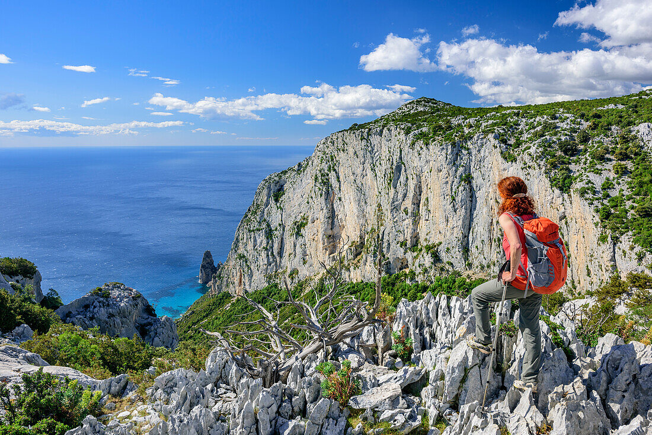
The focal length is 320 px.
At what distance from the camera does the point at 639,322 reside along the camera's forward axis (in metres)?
13.8

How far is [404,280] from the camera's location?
147 ft

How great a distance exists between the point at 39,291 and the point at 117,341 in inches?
1070

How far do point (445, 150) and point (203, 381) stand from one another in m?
37.9

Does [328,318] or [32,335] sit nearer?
[328,318]

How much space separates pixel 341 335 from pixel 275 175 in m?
69.0

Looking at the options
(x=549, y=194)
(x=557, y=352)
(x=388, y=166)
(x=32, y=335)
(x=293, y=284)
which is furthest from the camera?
(x=293, y=284)

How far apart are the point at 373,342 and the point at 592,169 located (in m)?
29.0

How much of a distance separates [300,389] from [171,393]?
4330mm

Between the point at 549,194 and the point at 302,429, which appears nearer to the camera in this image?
the point at 302,429

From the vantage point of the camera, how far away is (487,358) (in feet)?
24.1

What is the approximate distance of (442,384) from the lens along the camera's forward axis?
743 cm

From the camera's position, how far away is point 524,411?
6488 millimetres

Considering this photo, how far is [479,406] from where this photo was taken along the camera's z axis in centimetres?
689

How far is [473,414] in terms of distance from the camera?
6684 millimetres

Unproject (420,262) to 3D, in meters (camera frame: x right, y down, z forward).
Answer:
(12.79, 6.13, 43.44)

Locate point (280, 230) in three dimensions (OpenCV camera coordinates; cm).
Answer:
(-999, 281, 7075)

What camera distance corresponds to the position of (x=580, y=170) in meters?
28.2

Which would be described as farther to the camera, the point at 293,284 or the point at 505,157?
the point at 293,284

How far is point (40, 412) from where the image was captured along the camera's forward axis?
8.30 meters

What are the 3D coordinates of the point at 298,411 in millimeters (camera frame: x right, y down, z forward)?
(-655, 4614, 7633)

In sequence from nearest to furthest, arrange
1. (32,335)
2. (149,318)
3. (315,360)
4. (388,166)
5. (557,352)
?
(557,352)
(315,360)
(32,335)
(149,318)
(388,166)

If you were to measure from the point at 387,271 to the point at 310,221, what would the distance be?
21569 millimetres
